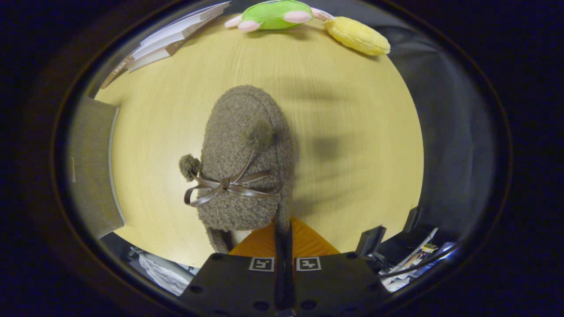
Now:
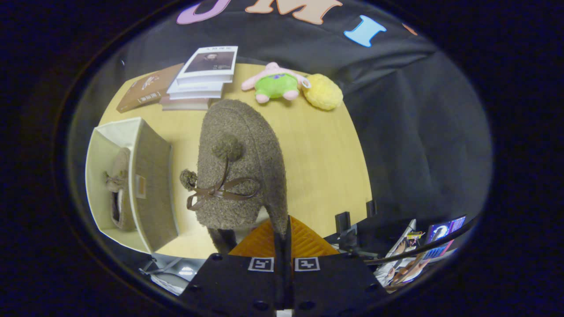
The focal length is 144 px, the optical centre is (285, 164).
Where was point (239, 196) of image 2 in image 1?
moved
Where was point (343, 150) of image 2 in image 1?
[395, 119]
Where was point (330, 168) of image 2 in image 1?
[372, 148]
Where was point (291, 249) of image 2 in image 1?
on the gripper
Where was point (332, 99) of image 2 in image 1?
[373, 39]
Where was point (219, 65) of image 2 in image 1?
out of view
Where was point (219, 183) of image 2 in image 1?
moved
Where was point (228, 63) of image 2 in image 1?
out of view
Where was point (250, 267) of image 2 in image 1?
on the gripper
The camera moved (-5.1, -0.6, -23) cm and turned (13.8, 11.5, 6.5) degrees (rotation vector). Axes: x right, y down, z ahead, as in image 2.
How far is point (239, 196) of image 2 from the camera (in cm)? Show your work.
Same point in image 1: it moved, so can't triangulate
Depth by eye ≈ 8.8 cm
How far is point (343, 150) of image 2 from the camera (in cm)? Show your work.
Same point in image 1: (395, 119)
Lens distortion: too large to triangulate
Depth by eye ≈ 49.6 cm
